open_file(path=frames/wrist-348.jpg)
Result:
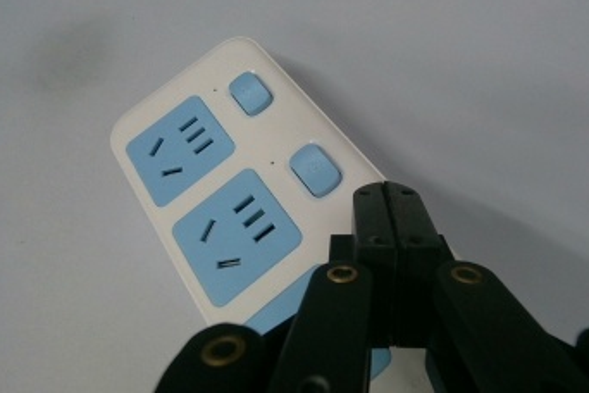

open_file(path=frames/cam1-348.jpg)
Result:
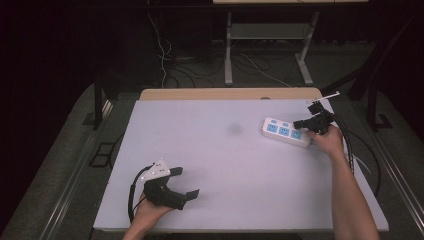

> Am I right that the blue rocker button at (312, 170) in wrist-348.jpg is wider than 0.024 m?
no
